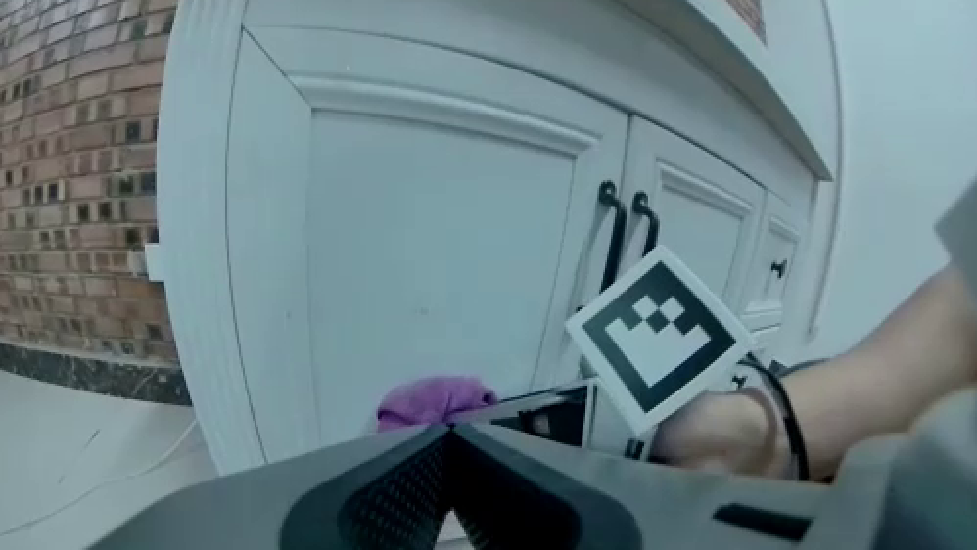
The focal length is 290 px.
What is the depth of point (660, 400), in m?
0.105
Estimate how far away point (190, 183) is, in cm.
14.0
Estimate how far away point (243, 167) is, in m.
0.147
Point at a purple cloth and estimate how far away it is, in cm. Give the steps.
Position in the image: (427, 402)
Endpoints: (379, 409), (489, 390)
Size in pixels = √((489 − 379)² + (409 − 390)²) = 112 px
Real size ≈ 8.4 cm
Depth = focal length × real size ÷ size in pixels = 290 × 8.4 ÷ 112 = 21.8 cm
